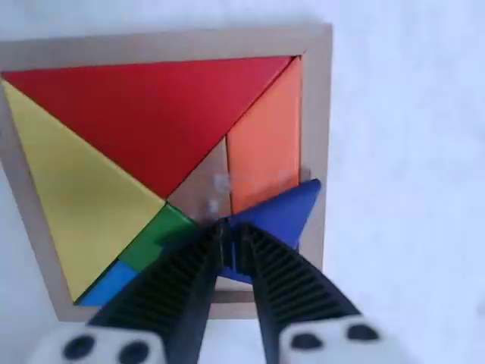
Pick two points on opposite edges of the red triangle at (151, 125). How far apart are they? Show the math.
Real size ≈ 4.8 cm
Opposite edges: (148, 64), (155, 191)
Apparent size = √((155 - 148)² + (191 - 64)²) = 127 px
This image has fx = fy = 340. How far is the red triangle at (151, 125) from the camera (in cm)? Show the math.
Distance = focal length × real size / apparent size = 340 × 4.8 / 127 = 12.9 cm
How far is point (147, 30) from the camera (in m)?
0.123
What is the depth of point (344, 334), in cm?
7.6
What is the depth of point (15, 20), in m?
0.123
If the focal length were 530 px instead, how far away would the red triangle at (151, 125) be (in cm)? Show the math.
Distance = focal length × real size / apparent size = 530 × 4.8 / 127 = 20.0 cm
